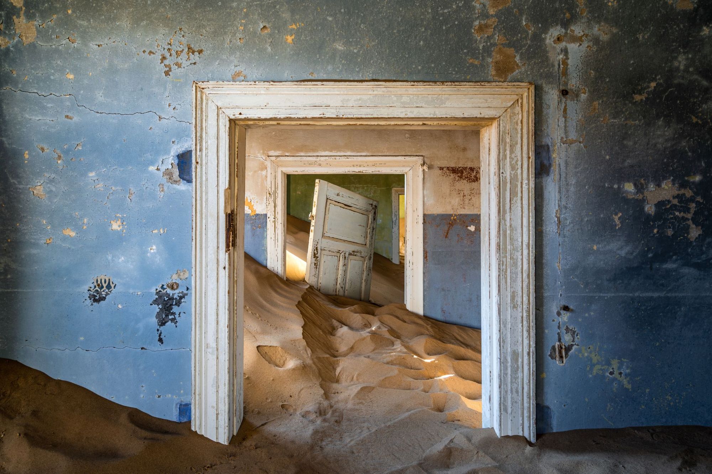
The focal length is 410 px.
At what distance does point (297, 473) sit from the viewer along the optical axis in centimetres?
182

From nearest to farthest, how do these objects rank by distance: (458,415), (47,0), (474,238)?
(47,0), (458,415), (474,238)

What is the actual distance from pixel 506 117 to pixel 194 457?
2037 millimetres

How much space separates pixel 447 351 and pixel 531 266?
71.5 inches

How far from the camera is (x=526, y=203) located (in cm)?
187

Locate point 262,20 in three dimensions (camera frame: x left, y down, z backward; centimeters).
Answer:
(42, -96, -184)

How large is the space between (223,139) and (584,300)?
181 cm

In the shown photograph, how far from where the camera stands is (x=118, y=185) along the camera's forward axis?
1879 millimetres

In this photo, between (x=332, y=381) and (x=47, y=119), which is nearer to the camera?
(x=47, y=119)

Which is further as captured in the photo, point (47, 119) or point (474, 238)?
point (474, 238)

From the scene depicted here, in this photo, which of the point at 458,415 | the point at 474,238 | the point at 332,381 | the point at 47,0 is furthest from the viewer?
the point at 474,238

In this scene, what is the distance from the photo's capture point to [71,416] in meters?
1.81

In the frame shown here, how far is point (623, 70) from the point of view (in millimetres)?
1876

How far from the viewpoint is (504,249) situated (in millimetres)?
1892

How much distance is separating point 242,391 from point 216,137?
1.31 m

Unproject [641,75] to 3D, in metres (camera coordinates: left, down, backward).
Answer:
(-1.30, -0.73, -1.88)

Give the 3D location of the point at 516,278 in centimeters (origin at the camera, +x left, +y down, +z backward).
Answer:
(-73, 19, -189)

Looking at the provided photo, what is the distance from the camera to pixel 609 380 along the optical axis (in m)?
1.94

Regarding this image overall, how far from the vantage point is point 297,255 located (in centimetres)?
688

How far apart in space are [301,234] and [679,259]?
21.4 feet

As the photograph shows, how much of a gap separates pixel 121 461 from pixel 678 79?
2.94 m

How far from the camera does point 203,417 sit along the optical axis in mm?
1901

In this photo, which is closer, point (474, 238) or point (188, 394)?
point (188, 394)
